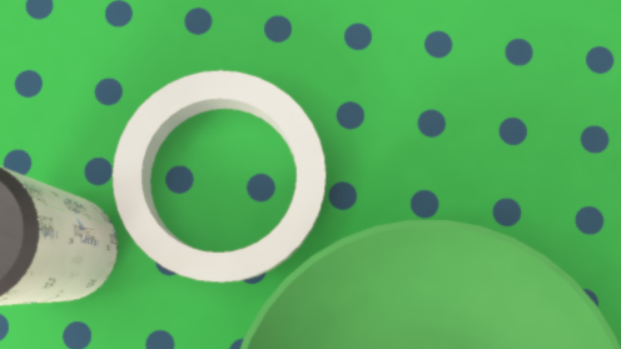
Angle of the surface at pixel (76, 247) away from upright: 0°
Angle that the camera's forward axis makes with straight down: 8°
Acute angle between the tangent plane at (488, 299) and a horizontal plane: 37°
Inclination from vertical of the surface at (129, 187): 90°
